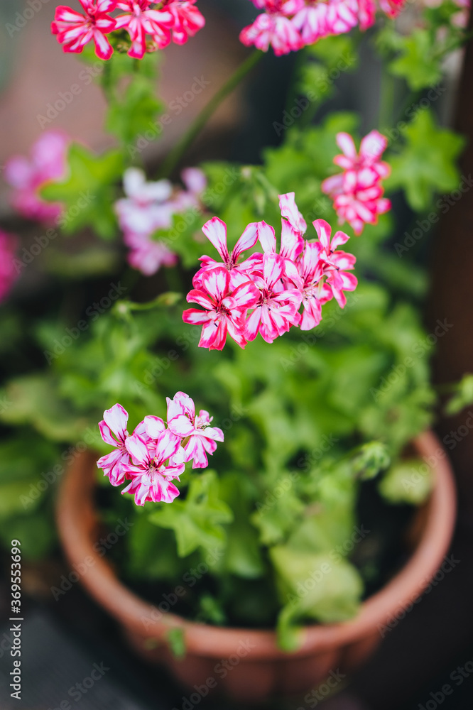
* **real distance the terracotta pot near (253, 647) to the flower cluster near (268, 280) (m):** 0.275
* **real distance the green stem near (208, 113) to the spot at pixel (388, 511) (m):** 0.313
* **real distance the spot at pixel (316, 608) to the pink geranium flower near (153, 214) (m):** 0.273
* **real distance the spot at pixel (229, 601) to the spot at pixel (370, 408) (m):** 0.160
